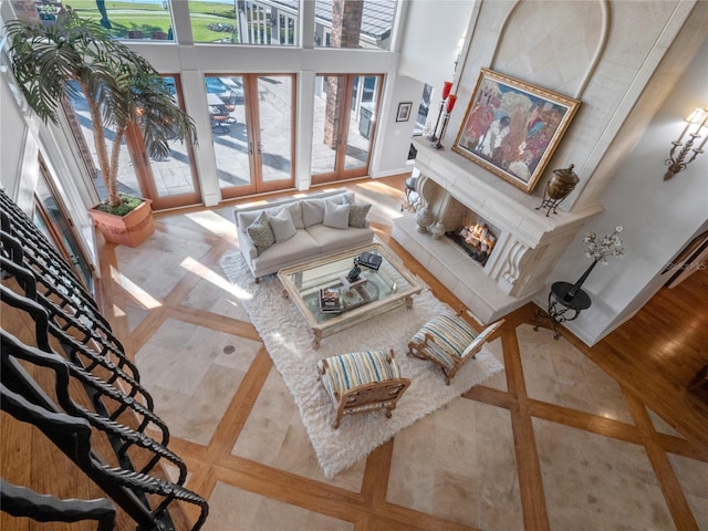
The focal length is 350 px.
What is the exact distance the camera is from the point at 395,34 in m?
5.82

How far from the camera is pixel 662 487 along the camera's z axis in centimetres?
315

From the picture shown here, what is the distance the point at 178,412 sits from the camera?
3.19m

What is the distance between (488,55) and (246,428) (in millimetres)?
4696

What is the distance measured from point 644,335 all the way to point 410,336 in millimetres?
3090

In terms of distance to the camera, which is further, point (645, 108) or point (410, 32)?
point (410, 32)

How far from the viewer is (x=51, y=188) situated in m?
3.60

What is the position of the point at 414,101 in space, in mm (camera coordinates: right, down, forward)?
(1144, -3117, 6719)

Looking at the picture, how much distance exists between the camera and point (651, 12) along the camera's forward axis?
2.82m

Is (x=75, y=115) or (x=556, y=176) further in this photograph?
(x=75, y=115)

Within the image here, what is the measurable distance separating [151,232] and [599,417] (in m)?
5.96

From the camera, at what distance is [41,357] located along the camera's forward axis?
636 mm

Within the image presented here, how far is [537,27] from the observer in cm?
358

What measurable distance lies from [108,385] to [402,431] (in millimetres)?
2829

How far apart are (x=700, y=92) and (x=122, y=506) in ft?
15.4

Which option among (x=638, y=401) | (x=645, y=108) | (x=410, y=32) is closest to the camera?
(x=645, y=108)

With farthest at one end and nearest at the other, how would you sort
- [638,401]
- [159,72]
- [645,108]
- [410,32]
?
[410,32] > [159,72] > [638,401] > [645,108]

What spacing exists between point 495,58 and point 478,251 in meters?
2.39

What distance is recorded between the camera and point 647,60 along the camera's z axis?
2.90 metres

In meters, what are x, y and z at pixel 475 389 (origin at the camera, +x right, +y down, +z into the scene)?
(1.27, 1.31, 3.72)

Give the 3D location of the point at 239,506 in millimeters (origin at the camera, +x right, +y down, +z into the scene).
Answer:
(-872, 1832, 2695)

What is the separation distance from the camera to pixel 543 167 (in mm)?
3795

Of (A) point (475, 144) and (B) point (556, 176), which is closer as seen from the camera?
(B) point (556, 176)
